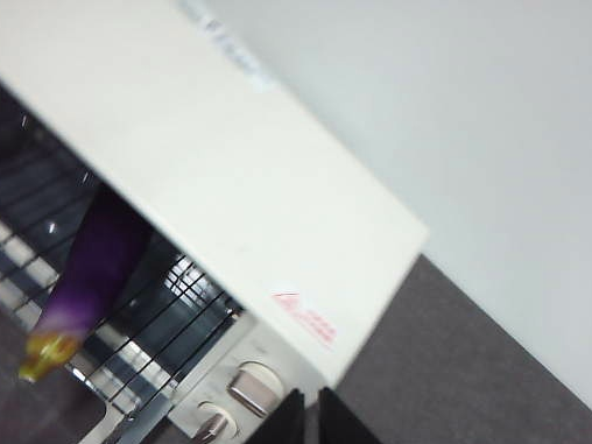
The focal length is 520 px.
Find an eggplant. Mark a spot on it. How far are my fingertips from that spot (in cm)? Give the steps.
Where the fingertips would meet: pixel (312, 404), depth ≈ 12.3 cm
Eggplant: pixel (111, 239), depth ≈ 38.3 cm
Forward = object depth - fingertip depth = 38.3 - 12.3 = 26.0 cm
Right of the fingertips ≈ -14.5 cm
Down from the fingertips ≈ -5.8 cm
Distance = sqrt(forward^2 + right^2 + down^2) = sqrt(26.0^2 + (-14.5)^2 + (-5.8)^2) = 30.3 cm
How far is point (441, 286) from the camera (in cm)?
79.1
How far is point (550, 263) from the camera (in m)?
0.72
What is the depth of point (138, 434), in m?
0.43
